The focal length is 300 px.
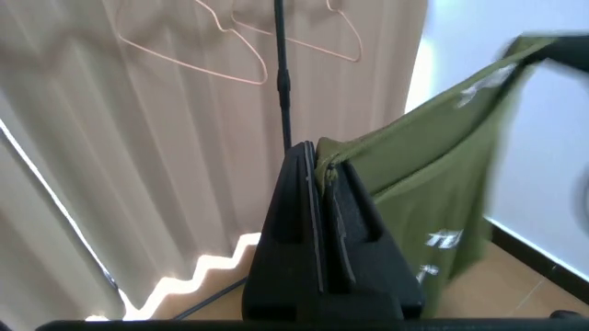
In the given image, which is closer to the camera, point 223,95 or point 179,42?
point 179,42

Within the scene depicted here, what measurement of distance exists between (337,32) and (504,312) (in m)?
1.153

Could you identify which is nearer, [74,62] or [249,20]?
[74,62]

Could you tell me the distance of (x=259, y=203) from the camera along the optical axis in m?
1.203

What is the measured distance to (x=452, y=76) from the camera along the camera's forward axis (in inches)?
48.23

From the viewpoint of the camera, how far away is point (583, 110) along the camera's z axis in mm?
905

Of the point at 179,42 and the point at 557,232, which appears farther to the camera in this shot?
the point at 557,232

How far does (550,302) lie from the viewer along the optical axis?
1071 millimetres

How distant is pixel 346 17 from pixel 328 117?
355mm

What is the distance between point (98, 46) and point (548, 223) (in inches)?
58.95

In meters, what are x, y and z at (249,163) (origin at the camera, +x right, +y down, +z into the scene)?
(-0.142, -0.001, 1.070)

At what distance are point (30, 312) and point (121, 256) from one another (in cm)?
27.4

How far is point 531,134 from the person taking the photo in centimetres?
103.1

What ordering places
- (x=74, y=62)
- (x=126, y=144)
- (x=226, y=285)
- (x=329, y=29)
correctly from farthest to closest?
(x=226, y=285), (x=329, y=29), (x=126, y=144), (x=74, y=62)

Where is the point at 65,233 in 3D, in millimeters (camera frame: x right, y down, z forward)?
(-618, 197, 821)

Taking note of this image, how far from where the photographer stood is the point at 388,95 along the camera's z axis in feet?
4.350

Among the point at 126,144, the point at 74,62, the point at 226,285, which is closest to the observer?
the point at 74,62

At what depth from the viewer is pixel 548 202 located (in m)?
1.051

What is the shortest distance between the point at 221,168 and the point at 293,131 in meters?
0.293

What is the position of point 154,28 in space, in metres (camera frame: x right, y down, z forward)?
(-0.316, -0.314, 0.697)

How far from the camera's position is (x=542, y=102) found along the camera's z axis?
0.977m

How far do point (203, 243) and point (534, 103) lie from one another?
127.4 centimetres

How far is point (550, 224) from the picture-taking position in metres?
1.059
